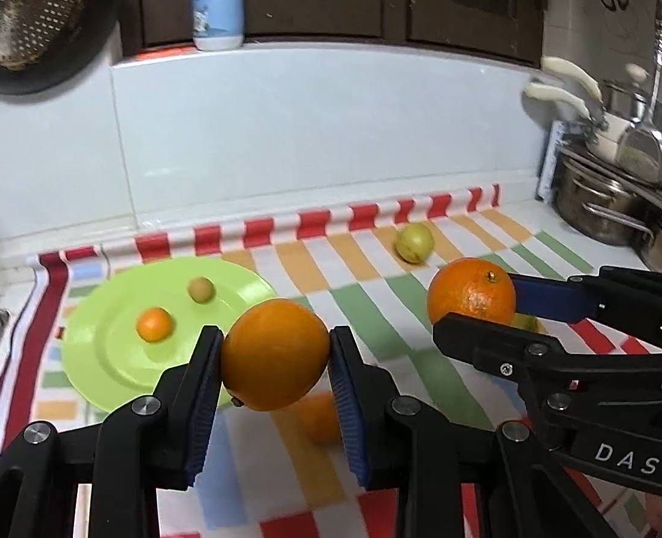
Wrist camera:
Let me know how far beyond pixel (x=34, y=326) pixel (x=401, y=39) sits along the viewing direction.
6.8 inches.
How far back from the lens is pixel (x=2, y=431)?
8.1 inches.
Camera-to-pixel (x=425, y=389) range?
12.2 inches.
is pixel (x=549, y=86) closer than 50 inches to the camera
True or false?
True.
Tell me the distance from the viewpoint to pixel (x=377, y=18).
17.9 inches.
Distance of pixel (x=100, y=175) from camera < 20 inches? True or false?
True.
